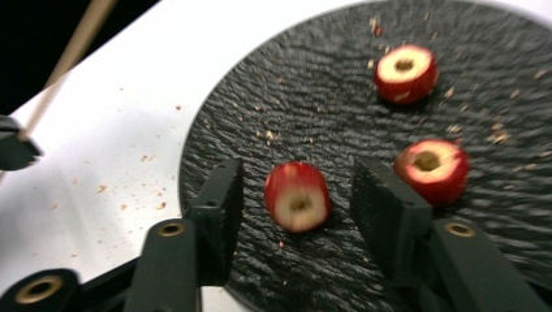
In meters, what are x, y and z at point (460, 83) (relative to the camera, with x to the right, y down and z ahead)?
(0.097, -0.038, 0.148)

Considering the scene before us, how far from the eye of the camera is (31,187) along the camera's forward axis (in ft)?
0.901

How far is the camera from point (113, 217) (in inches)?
8.17

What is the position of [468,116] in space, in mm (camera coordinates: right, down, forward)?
(94, -19, 138)

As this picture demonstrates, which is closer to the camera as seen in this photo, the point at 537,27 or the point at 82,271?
the point at 537,27

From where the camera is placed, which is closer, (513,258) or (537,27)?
(513,258)

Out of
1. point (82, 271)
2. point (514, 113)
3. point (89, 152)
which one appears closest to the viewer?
point (514, 113)

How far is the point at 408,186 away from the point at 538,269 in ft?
0.192

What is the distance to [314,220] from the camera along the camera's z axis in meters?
0.125

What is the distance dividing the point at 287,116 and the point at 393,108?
0.064m

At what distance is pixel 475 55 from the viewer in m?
0.151

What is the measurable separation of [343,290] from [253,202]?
2.55 inches

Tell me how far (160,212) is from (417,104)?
17.5 cm

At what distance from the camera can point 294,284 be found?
117 millimetres

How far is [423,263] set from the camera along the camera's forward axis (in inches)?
2.56

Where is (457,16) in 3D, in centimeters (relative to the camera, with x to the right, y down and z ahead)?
(10.7, -8.2, 16.5)

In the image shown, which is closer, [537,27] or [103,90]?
[537,27]

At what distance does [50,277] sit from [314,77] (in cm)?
17.4

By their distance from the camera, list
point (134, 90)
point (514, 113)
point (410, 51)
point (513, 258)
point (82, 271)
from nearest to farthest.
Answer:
point (513, 258) → point (514, 113) → point (410, 51) → point (82, 271) → point (134, 90)

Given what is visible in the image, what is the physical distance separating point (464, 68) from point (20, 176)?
15.94 inches

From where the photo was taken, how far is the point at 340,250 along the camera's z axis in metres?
0.123

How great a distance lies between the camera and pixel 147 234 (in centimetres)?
6.3

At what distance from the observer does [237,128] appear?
190 millimetres
